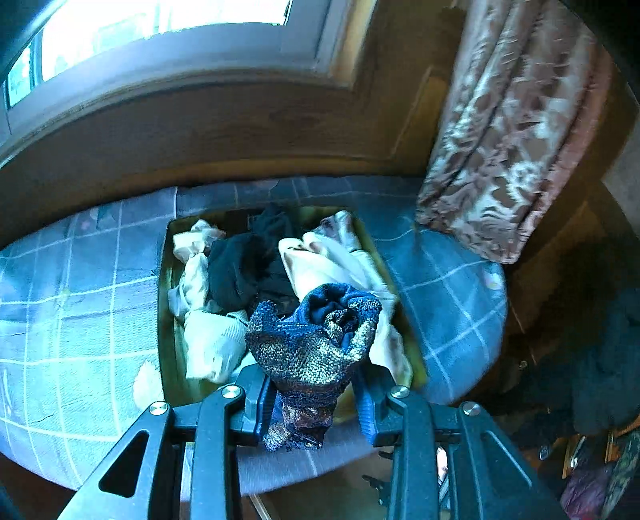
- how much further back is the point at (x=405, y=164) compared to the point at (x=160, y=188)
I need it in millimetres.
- The distance from the camera to the point at (x=405, y=164) exceeds that to the point at (x=160, y=188) by 145 mm.
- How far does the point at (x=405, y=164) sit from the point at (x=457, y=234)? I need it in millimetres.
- The point at (x=405, y=164) lies at a distance from the point at (x=457, y=234) of about 201 mm.
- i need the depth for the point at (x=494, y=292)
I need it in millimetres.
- In camera coordinates, the point at (x=494, y=292) has a depth of 415 mm.
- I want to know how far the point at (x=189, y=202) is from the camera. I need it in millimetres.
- The camera depth at the point at (x=189, y=202) is 362 mm.
